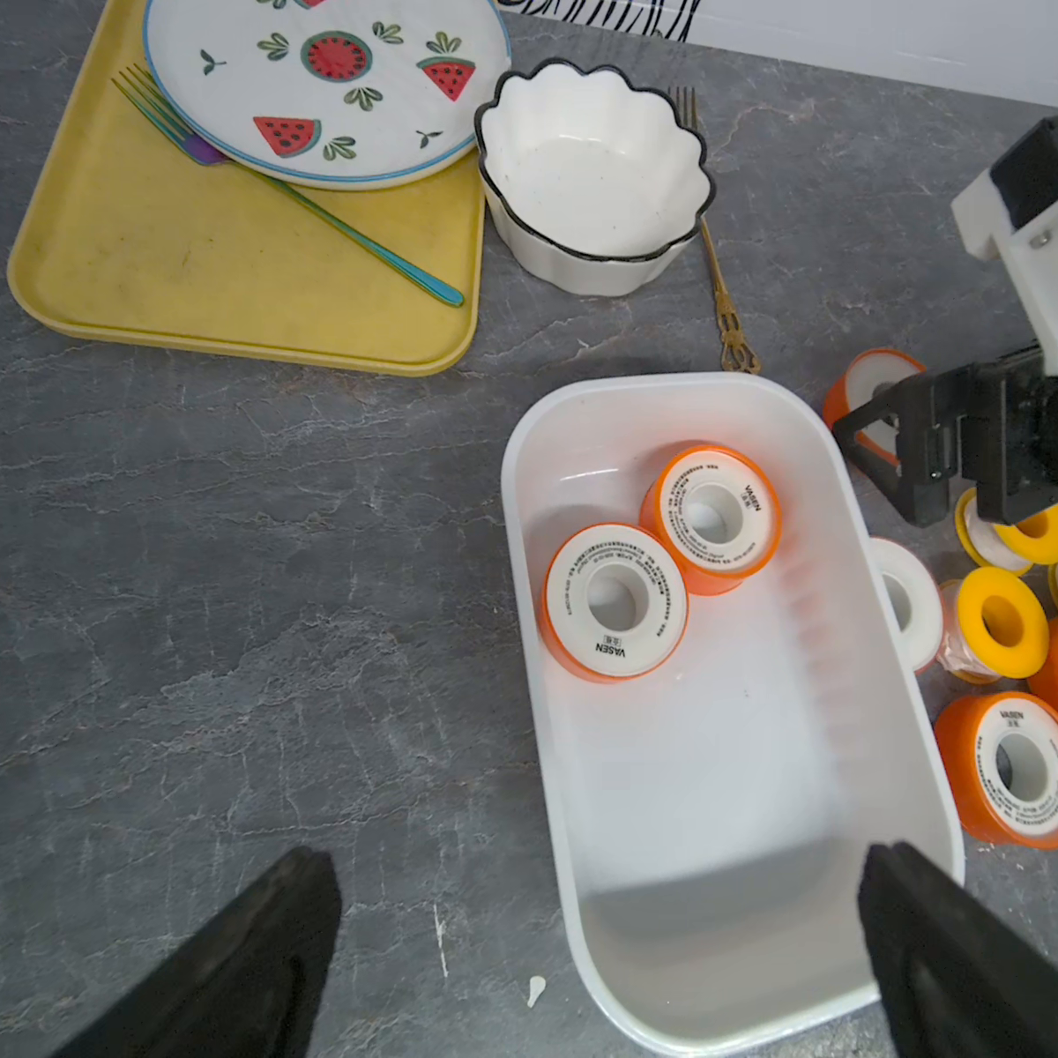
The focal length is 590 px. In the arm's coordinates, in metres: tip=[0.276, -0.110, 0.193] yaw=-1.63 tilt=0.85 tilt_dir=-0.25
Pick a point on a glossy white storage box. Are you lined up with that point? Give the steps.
Glossy white storage box: at (691, 778)
Spot straight below the gripper: (506, 806)
Offset right in the image ≈ 0.087 m
Offset up in the image ≈ 0.011 m
Image right, in the arm's axes = (cos(yaw), sin(yaw)) = (cos(-1.63), sin(-1.63)) = (-0.059, -0.998)
Image up, in the arm's axes = (-sin(yaw), cos(yaw)) = (0.998, -0.059)
Move = offset right × image right + offset up × image up = 0.087 × (-0.059, -0.998) + 0.011 × (0.998, -0.059) = (0.006, -0.087) m
Goal = tip + move = (0.276, -0.110) + (0.006, -0.087) = (0.282, -0.197) m
Distance to move = √(0.006² + (-0.087)²) = 0.087 m
Lined up (within 0.02 m)? 0.087 ≥ 0.02, so no
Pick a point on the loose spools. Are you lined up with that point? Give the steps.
Loose spools: at (1010, 770)
Spot straight below the gripper: (506, 806)
Offset right in the image ≈ 0.272 m
Offset up in the image ≈ 0.014 m
Image right, in the arm's axes = (cos(yaw), sin(yaw)) = (cos(-1.63), sin(-1.63)) = (-0.059, -0.998)
Image up, in the arm's axes = (-sin(yaw), cos(yaw)) = (0.998, -0.059)
Move = offset right × image right + offset up × image up = 0.272 × (-0.059, -0.998) + 0.014 × (0.998, -0.059) = (-0.002, -0.272) m
Goal = tip + move = (0.276, -0.110) + (-0.002, -0.272) = (0.274, -0.382) m
Distance to move = √((-0.002)² + (-0.272)²) = 0.272 m
Lined up (within 0.02 m)? 0.272 ≥ 0.02, so no
